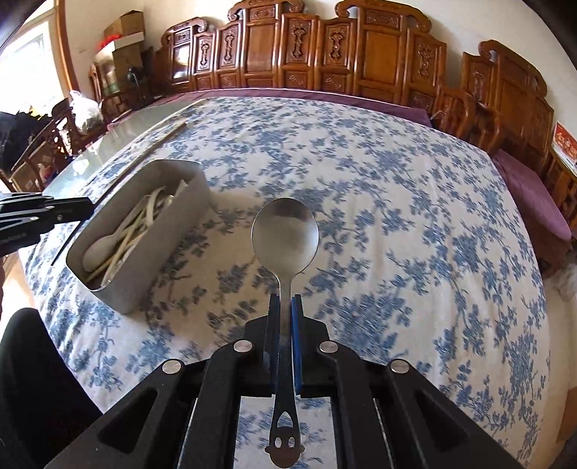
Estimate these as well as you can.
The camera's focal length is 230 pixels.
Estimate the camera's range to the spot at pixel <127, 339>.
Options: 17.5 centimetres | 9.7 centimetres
17.5 centimetres
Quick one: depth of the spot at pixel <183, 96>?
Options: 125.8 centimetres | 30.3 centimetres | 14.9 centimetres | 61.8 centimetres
125.8 centimetres
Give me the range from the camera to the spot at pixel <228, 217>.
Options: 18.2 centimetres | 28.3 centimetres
28.3 centimetres
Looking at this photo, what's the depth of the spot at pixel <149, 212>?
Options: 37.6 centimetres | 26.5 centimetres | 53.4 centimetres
26.5 centimetres
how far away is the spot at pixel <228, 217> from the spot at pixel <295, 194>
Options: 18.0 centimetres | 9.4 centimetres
9.4 centimetres
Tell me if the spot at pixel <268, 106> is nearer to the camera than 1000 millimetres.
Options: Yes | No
Yes
